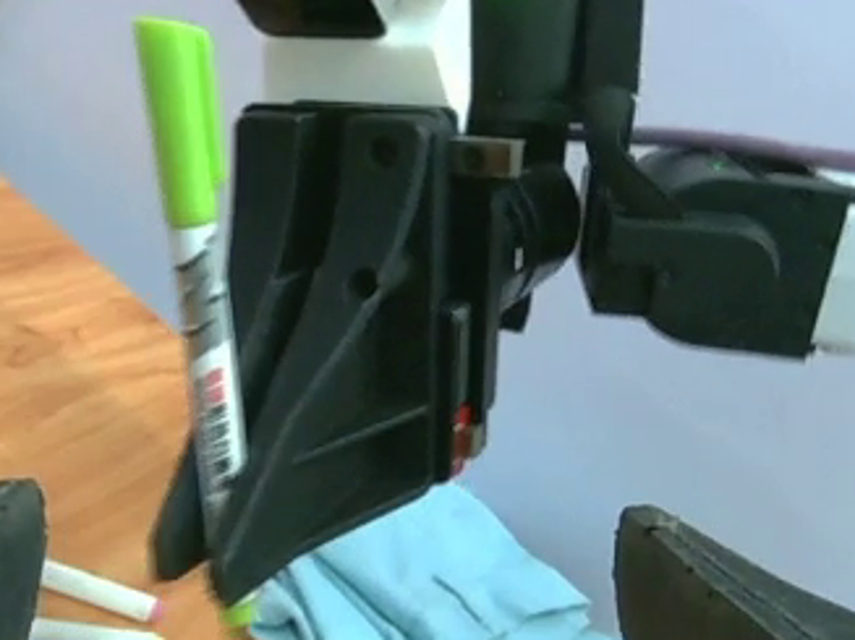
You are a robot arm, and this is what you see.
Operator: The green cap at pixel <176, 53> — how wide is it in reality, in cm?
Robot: 1.3 centimeters.
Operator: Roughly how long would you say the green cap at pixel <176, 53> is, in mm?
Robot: 39 millimeters.
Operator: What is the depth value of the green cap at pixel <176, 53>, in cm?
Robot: 19.8 centimeters.
